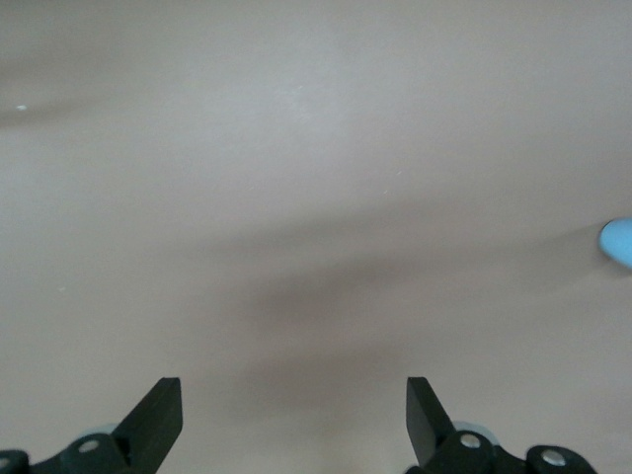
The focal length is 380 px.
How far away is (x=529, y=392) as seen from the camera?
0.60 metres

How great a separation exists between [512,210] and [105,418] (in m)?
0.68

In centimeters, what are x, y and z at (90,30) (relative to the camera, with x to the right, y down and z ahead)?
(-27.5, -25.4, 45.7)

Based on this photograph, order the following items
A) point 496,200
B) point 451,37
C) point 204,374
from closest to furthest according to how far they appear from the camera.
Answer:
point 451,37, point 496,200, point 204,374

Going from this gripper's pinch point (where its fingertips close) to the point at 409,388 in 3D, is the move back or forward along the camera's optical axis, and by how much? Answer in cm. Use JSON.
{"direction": "back", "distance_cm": 2.0}

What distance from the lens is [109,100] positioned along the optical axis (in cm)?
47.7

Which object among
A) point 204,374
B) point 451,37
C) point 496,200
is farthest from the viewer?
point 204,374

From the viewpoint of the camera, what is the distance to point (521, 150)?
0.51 m

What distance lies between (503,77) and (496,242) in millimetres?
219

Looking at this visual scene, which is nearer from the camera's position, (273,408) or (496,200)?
(496,200)

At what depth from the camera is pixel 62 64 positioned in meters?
0.47

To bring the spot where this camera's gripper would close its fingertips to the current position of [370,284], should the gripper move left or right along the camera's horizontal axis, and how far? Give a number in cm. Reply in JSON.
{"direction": "right", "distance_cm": 8.4}

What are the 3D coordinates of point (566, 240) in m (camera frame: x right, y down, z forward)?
(0.354, -0.001, 0.543)

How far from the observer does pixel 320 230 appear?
527 millimetres

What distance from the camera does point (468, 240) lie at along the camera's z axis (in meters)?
0.54

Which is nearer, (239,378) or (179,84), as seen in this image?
(179,84)

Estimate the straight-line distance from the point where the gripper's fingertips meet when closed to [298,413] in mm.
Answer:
476

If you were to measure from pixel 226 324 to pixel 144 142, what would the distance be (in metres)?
0.27

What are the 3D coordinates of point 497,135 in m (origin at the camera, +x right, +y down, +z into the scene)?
(0.236, -0.140, 0.504)

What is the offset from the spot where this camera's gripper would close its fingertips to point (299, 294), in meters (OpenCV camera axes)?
(-0.017, 0.014, 0.384)

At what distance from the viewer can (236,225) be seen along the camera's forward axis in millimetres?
521

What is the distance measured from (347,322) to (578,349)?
363mm

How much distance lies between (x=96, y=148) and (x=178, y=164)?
10.6 cm

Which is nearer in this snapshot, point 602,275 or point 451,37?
point 451,37

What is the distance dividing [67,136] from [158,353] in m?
0.32

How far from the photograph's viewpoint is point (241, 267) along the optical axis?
1.755ft

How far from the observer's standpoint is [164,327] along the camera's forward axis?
1.809 ft
